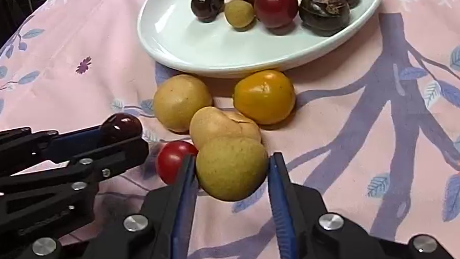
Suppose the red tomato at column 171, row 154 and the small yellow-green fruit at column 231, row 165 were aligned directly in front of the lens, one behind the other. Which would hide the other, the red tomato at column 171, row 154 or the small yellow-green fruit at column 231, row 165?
the small yellow-green fruit

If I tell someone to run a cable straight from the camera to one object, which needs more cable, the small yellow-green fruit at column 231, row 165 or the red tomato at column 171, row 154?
the red tomato

